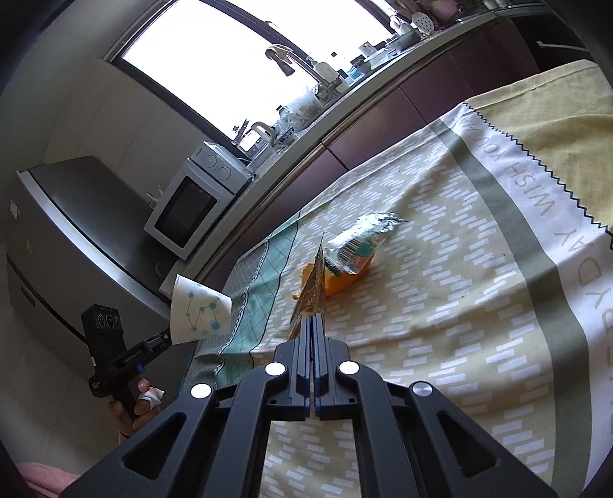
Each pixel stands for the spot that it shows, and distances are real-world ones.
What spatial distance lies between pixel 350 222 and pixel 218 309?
7.65 inches

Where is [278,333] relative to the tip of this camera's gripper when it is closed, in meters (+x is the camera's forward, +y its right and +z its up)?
(0.115, -0.033, -0.036)

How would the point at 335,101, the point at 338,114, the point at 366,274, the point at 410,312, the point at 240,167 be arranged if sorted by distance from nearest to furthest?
the point at 410,312
the point at 366,274
the point at 338,114
the point at 240,167
the point at 335,101

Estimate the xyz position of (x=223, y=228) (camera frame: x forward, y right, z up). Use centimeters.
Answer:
(68.9, -26.1, 11.6)

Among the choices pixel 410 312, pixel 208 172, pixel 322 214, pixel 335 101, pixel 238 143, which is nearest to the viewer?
pixel 410 312

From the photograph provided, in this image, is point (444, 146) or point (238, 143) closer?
point (444, 146)

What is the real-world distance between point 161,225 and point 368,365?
97.5cm

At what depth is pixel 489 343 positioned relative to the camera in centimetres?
9.6

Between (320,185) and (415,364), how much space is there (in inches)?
24.84

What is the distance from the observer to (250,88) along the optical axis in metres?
1.01

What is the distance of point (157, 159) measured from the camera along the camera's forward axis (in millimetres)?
991

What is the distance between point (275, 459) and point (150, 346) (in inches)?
7.69

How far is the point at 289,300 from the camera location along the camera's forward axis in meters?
0.28

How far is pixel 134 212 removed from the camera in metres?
0.92

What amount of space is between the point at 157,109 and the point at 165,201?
25.26 inches

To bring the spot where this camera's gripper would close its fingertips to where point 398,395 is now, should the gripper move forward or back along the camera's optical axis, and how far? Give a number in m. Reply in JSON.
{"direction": "back", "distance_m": 0.057}

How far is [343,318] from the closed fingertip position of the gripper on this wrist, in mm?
75

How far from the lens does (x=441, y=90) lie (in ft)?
1.83

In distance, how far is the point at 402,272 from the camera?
179 millimetres

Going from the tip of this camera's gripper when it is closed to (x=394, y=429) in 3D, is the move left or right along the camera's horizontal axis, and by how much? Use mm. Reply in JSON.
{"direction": "right", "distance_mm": 22}

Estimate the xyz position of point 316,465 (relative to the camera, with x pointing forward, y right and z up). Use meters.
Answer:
(0.119, 0.006, -0.138)

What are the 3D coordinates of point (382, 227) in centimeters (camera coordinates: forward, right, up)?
(18.2, 6.0, 3.1)

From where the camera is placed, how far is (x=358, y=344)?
16.8 centimetres

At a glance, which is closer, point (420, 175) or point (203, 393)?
point (203, 393)

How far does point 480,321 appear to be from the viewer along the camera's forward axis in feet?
0.35

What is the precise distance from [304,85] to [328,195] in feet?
2.98

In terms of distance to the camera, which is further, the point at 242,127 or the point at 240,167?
the point at 242,127
